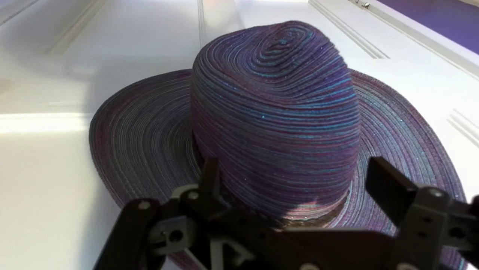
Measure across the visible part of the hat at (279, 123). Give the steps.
True size ≈ 33.7 cm
Edge pixels: (97, 111), (434, 134)
Apparent size = √((434 - 97)² + (134 - 111)²) = 338 px
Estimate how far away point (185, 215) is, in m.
0.111
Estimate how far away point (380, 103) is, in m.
0.300
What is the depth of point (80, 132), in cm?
35.2
